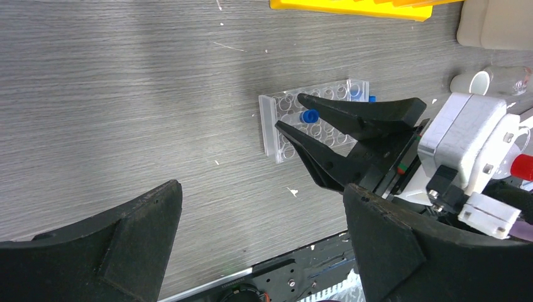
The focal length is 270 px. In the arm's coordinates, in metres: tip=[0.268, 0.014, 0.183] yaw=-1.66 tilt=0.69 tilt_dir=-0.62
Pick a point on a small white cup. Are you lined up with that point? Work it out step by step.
Small white cup: at (471, 82)
Going straight down, the gripper lands at: (203, 128)
Offset right in the image: about 0.399 m
Offset up in the image: about 0.047 m
Image right, in the arm's axes = (cos(yaw), sin(yaw)) = (cos(-1.66), sin(-1.66)) = (-0.089, -0.996)
Image up, in the arm's axes = (-sin(yaw), cos(yaw)) = (0.996, -0.089)
Move = offset right * image right + offset up * image up = 0.399 * (-0.089, -0.996) + 0.047 * (0.996, -0.089) = (0.011, -0.402) m
Target = tip + move = (0.268, 0.014) + (0.011, -0.402) = (0.279, -0.388) m
Length of the move = sqrt(0.011^2 + (-0.402)^2) = 0.402 m
Lined up (within 0.02 m)? 0.402 >= 0.02, so no
